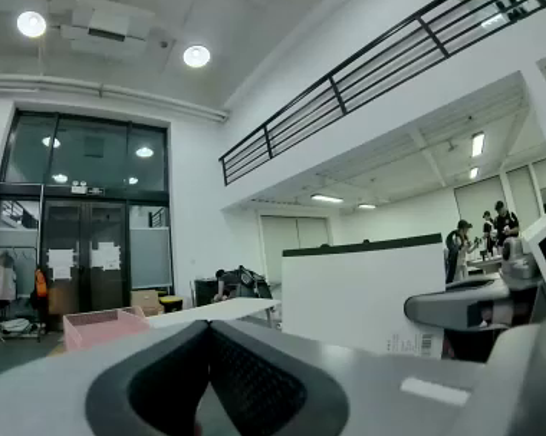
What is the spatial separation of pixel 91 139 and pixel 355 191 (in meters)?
6.173

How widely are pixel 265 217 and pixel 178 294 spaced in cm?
304.3

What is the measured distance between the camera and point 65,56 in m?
2.195

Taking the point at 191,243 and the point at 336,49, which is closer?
the point at 336,49

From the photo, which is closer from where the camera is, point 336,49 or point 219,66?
point 336,49

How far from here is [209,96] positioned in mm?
4947

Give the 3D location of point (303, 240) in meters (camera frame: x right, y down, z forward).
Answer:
(0.965, 0.685, 6.895)

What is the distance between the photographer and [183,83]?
4.351m

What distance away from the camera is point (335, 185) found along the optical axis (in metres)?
4.707

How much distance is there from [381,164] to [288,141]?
5.548 ft

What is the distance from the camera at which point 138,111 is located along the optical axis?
12.791 ft

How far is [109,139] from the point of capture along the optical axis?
11.843 feet

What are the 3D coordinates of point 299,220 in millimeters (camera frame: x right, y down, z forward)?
(835, 67, 6967)

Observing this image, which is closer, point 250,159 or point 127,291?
point 127,291

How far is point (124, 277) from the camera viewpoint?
3.340 metres

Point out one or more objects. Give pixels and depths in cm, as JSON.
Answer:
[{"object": "organizer", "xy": [101, 327], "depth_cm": 62.2}]

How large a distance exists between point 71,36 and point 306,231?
7635mm

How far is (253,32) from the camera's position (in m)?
3.644
